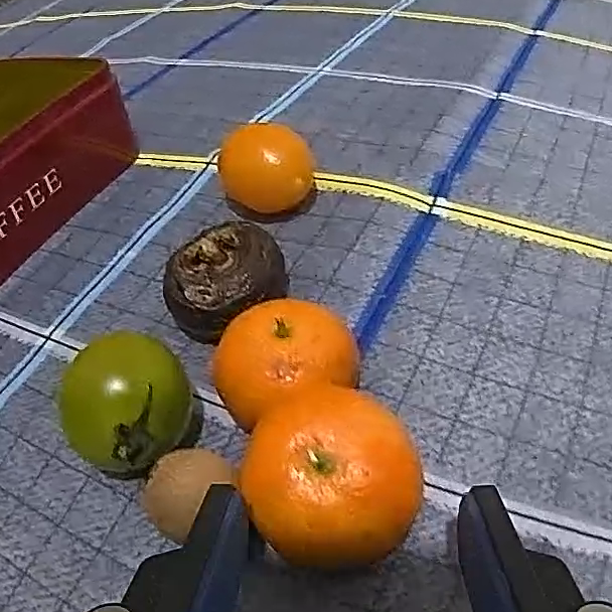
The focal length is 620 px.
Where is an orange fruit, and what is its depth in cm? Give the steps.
Pixel: (329, 478)
Opposite edges: (266, 414), (397, 545)
Span in pixels = sqrt((397 - 266)**2 + (545 - 414)**2) = 185 px
True span ~ 4.0 cm
Distance = focal length * true span / span in pixels = 620 * 4.0 / 185 = 13.4 cm
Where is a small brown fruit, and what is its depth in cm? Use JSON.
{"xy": [178, 483], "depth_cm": 13.3}
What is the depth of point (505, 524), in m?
0.099
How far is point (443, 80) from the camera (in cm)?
30.6
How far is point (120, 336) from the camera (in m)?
0.152
